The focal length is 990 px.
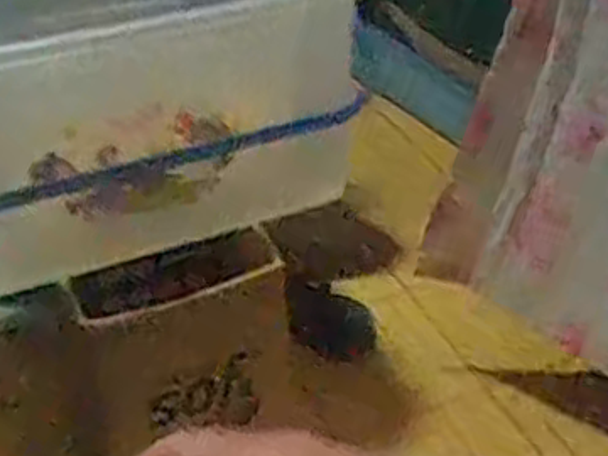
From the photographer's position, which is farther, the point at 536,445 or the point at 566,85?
the point at 536,445

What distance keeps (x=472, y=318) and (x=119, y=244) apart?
1.522 feet

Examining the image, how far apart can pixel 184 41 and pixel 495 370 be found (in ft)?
1.98

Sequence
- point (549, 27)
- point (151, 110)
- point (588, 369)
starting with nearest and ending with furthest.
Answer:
point (151, 110) → point (549, 27) → point (588, 369)

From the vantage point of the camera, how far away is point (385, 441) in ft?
3.62

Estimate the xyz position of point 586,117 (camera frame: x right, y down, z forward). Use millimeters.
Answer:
(289, -113, 998)

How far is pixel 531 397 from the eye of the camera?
3.920 feet

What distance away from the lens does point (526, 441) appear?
114.6cm

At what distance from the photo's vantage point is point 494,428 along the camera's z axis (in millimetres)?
1155

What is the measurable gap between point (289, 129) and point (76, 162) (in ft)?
0.69

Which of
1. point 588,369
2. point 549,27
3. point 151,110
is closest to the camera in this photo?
point 151,110

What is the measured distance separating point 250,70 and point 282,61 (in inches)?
1.43

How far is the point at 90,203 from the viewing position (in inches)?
34.94

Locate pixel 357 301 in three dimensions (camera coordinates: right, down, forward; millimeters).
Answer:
(70, 97, 1307)

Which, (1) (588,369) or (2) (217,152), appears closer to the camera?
(2) (217,152)

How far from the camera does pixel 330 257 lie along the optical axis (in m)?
1.35

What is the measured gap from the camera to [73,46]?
0.81 m

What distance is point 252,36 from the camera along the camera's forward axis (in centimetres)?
86.4

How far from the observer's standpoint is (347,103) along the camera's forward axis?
1008mm

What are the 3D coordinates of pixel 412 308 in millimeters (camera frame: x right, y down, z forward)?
(144, 106, 1300)

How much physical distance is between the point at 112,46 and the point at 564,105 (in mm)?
462

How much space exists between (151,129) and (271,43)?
13.1 centimetres
